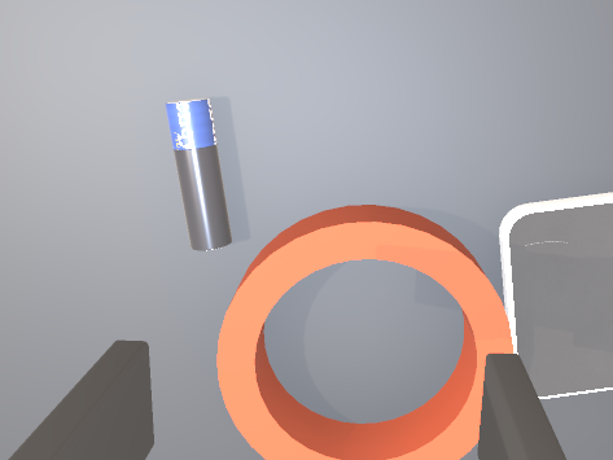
The fingertips will meet the roll of tape at [351, 443] after a gripper-frame move of 0.1 in to the right, 2.9 in down and 3.6 in forward.
Along the tool axis, the battery at [198, 172] sits beyond the tool tip by 3.5 in.
The spot at [462, 235] sits 4.6 in from the gripper's fingertips.
For the fingers to line up with the battery at [198, 172], the hand should shift 1.8 in to the left.
The remaining forward travel before the fingers are even with the spot at [462, 384] is 3.7 in.
To bring the tool in line with the spot at [462, 384], nudge it right.
